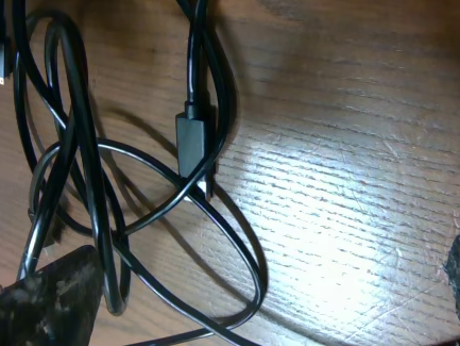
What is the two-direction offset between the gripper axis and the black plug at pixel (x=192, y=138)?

left: 2.9 cm; up: 2.0 cm

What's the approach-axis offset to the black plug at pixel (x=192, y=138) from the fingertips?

5.4 cm

